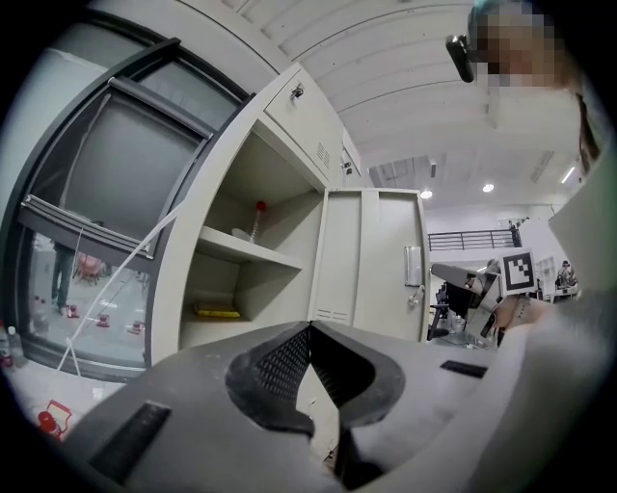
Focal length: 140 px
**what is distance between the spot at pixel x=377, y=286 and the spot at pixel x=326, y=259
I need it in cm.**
13.4 cm

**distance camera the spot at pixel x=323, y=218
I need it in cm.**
37.0 cm

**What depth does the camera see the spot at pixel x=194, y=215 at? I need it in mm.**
141 mm

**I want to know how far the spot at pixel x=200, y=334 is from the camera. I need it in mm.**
279 mm

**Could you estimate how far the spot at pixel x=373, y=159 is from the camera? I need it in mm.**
1551 mm

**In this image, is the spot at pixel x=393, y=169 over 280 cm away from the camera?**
yep

